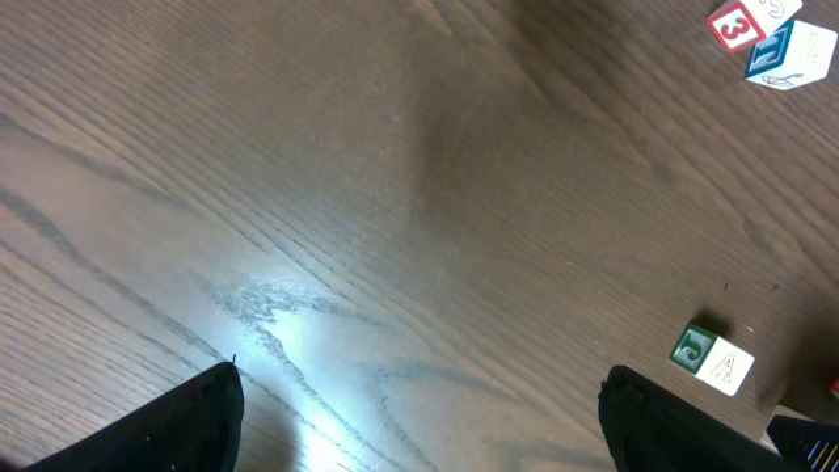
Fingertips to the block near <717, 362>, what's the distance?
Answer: Measured at the fingertips, my distance to the block near <717, 362> is 26.1 cm.
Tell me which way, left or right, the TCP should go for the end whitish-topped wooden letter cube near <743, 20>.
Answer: In the photo, the end whitish-topped wooden letter cube near <743, 20> is found to the right of the gripper.
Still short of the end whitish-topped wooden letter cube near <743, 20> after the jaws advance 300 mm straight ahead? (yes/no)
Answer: No.
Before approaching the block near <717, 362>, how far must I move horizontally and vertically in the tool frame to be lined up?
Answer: In the gripper's frame, pointing the fingers straight at the block near <717, 362> calls for a shift of 18.9 cm to the right and 11.9 cm down.
